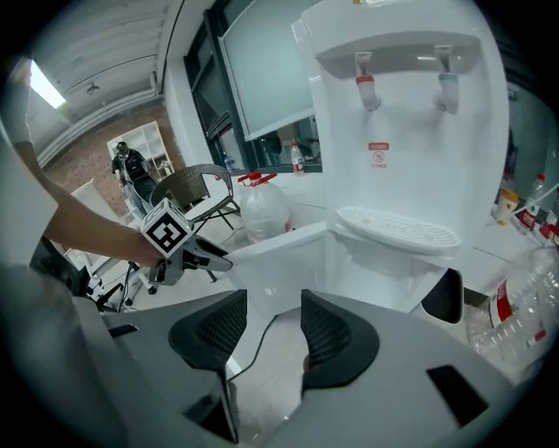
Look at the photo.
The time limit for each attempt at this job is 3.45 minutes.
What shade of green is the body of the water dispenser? It's white, not green.
How far off is pixel (283, 164) from the spot located at (298, 253)? Measure in cm. Format: JSON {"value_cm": 108.1}
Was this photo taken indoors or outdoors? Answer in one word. Indoors
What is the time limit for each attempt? Each attempt has a time limit of 3.45 minutes.
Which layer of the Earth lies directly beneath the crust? The mantle
Tell me the distance from the camera to the spot located at (298, 253). Measure in cm. Format: JSON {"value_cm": 33.9}
Are the camera and pixel (166, 205) less than 35 centimetres apart? Format: JSON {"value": true}
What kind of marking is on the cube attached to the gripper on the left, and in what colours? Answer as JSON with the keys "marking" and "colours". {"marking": "square block-pattern marker", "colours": ["black", "white"]}
